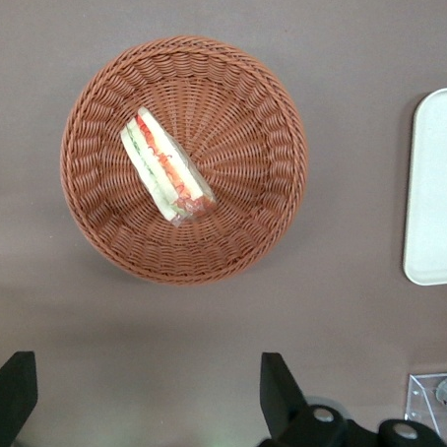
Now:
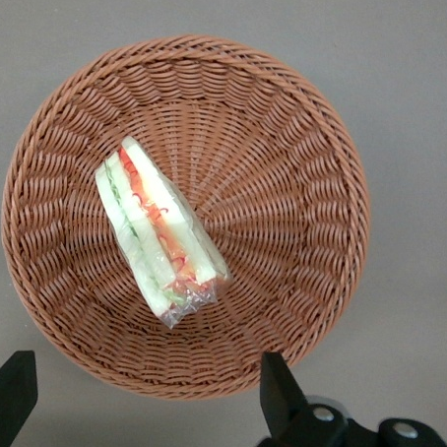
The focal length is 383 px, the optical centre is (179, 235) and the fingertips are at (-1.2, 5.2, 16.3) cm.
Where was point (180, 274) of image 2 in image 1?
[181, 195]
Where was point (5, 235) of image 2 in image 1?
[63, 179]
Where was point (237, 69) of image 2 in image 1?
[214, 57]
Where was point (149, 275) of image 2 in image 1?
[162, 197]
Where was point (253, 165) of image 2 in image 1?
[229, 122]
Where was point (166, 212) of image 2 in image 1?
[171, 157]
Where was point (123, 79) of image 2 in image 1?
[137, 67]
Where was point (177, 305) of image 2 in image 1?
[181, 213]
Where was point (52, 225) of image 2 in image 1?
[92, 172]
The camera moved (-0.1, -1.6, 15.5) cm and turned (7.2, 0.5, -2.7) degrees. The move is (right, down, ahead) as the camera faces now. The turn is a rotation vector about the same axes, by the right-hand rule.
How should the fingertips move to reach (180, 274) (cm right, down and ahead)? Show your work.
Match in image 1: (181, 195)
Lens distortion: small
With the camera's turn undone = (181, 195) rotated by (-7.2, -0.5, 2.7) degrees = (178, 243)
Shift in y = 243 − 274 = -31 px
Pixels from centre = 243 − 235 = 8 px
Depth = (focal length × move down − pixels from centre × move ahead) / shift = (383 × (-1.6) − 8 × 15.5) / (-31) = (-612.8 − 124) / (-31) = -736.8 / (-31) = 23.8 cm
Right of the camera = (x − centre x) × depth / focal length = (180 − 179) × 23.8 / 383 = 0.1 cm
Down from the camera = (y − centre y) × depth / focal length = (274 − 235) × 23.8 / 383 = 2.4 cm
From the fingertips = (right, down, depth) − fingertips = (0.1, 2.4, 23.8) − (-1.2, 5.2, 16.3) = (1.3, -2.8, 7.5) cm
Is that point where the fingertips would close? no
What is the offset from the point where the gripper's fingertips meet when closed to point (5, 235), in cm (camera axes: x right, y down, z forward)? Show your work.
Match in image 1: (63, 179)
Lens distortion: small
With the camera's turn undone = (63, 179) rotated by (-7.2, -0.5, 2.7) degrees = (62, 222)
Shift in x = 62 − 5 = 57 px
Pixels from centre = 62 − 179 = -117 px
Depth = (focal length × move right − pixels from centre × move ahead) / shift = (383 × (-0.1) − (-117) × 15.5) / 57 = (-38.3 − (-1813.5)) / 57 = 1775.2 / 57 = 31.1 cm
Right of the camera ≈ -14.3 cm
Down from the camera ≈ 0.0 cm
From the fingertips = (right, down, depth) − fingertips = (-14.3, 0.0, 31.1) − (-1.2, 5.2, 16.3) = (-13.1, -5.2, 14.8) cm
Is that point where the fingertips would close? no
